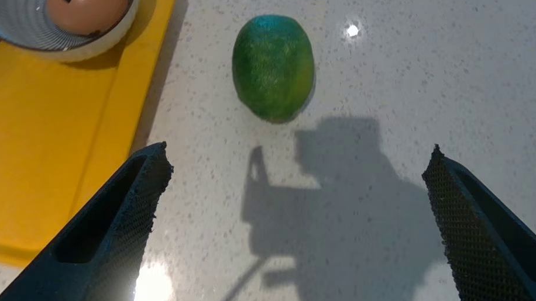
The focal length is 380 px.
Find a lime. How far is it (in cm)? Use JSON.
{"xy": [272, 66], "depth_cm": 27.3}
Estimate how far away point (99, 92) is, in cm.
31.5
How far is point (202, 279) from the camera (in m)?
0.307
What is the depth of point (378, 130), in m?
0.338
